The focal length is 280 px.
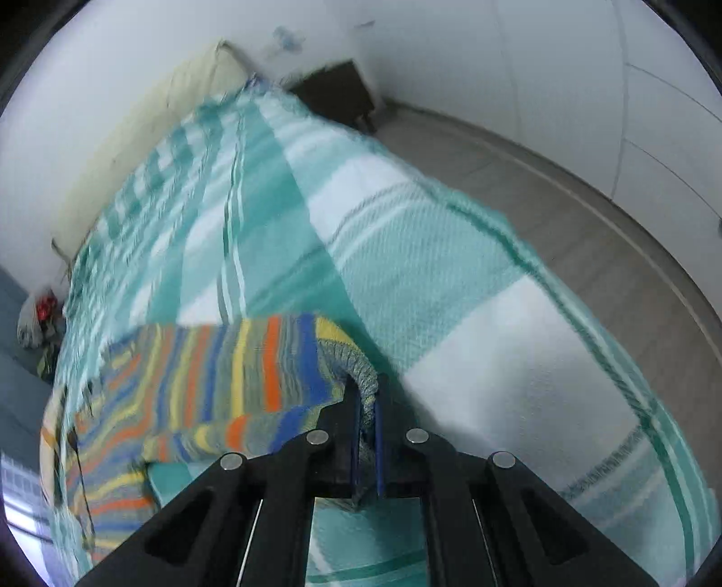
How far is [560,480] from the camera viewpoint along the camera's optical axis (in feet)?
0.200

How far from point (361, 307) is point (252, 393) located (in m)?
0.075

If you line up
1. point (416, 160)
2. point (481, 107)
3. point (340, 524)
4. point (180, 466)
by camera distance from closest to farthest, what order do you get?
point (340, 524), point (180, 466), point (481, 107), point (416, 160)

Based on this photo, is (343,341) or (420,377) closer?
(420,377)

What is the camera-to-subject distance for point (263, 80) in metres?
0.967

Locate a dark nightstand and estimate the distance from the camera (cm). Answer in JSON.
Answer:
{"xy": [338, 97], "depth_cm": 106.6}

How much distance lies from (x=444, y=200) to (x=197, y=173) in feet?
2.753

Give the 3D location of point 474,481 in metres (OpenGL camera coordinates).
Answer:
(0.029, -0.046, -0.060)

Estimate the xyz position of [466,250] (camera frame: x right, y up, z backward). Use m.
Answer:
(0.043, 0.024, -0.109)

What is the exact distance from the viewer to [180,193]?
62.1 centimetres

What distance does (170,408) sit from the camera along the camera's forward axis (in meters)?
0.159

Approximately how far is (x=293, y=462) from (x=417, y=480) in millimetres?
33

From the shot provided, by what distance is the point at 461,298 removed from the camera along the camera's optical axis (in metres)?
0.100

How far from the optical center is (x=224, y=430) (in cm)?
12.7

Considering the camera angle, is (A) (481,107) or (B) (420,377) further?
(A) (481,107)

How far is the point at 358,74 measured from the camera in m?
1.010

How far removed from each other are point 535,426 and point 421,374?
0.149 ft

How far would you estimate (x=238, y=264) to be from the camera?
20.0 centimetres
